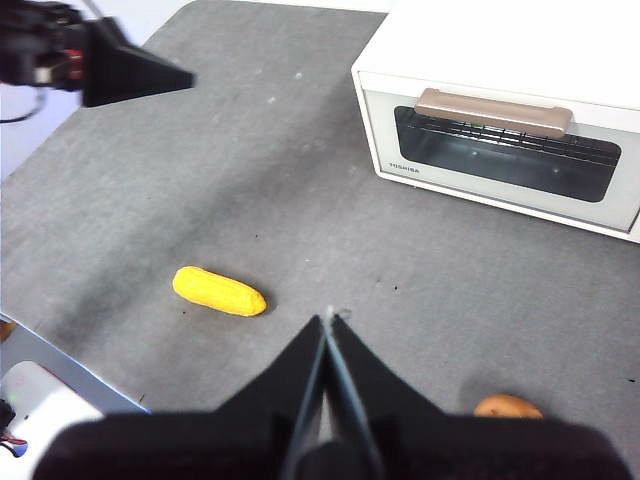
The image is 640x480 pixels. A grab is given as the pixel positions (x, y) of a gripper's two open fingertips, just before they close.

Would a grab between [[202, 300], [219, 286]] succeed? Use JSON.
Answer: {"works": false, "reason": "too_narrow"}

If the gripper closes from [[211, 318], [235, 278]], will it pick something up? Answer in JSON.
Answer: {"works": true}

